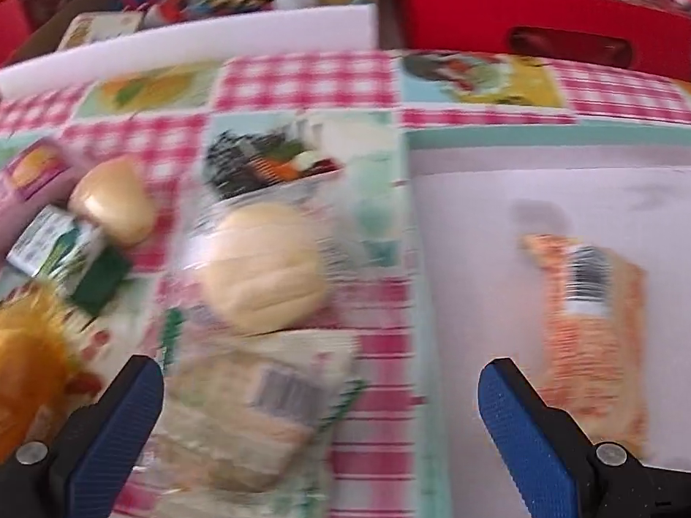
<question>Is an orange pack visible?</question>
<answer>yes</answer>
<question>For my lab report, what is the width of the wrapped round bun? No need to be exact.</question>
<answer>approximately 2 inches</answer>
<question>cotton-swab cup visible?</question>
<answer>no</answer>
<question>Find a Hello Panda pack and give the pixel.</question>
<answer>not in the image</answer>
